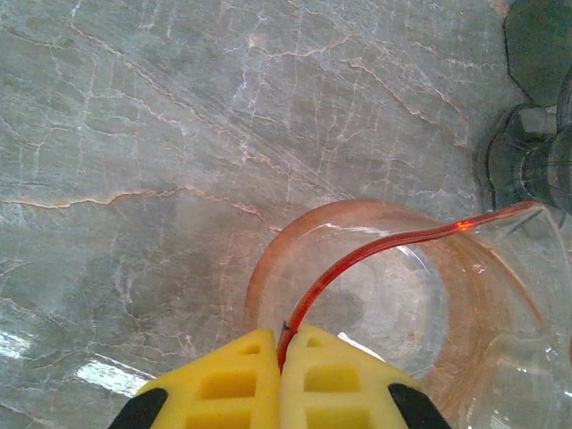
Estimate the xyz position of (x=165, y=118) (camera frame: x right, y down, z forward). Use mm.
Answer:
(-55, -46, 168)

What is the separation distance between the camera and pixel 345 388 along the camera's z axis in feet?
0.235

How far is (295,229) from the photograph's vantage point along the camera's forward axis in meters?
0.192

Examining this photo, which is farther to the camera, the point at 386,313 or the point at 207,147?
the point at 386,313

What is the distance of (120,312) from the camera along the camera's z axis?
0.533 ft

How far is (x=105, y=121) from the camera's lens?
0.520ft

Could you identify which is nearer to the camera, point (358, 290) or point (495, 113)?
point (358, 290)

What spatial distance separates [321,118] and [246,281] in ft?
0.323

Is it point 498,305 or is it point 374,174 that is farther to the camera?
point 498,305

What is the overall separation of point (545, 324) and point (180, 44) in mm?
303

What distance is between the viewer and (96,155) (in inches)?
6.20

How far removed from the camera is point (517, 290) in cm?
24.3

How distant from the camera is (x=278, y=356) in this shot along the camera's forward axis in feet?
0.244

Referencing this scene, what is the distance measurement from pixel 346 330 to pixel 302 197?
8.3cm

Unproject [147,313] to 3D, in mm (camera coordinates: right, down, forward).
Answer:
(-64, 47, 167)

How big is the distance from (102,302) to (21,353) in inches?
1.45

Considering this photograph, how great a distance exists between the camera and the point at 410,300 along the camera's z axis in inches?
8.63

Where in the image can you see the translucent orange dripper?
[357,257]
